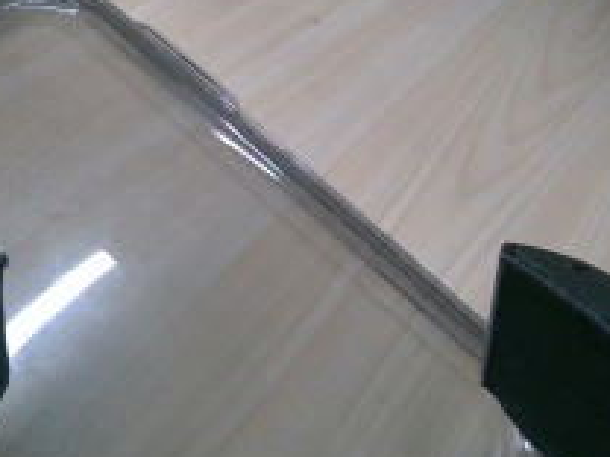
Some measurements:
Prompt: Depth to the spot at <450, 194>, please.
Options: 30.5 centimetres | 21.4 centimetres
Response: 21.4 centimetres

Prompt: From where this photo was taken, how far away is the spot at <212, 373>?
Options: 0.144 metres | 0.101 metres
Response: 0.144 metres

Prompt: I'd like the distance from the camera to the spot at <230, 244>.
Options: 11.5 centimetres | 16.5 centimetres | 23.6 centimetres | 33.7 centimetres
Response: 16.5 centimetres

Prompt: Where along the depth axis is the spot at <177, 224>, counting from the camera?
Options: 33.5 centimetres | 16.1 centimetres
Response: 16.1 centimetres

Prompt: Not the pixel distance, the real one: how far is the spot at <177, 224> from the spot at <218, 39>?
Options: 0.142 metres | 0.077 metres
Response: 0.077 metres

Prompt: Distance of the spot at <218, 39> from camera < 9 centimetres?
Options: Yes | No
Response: No

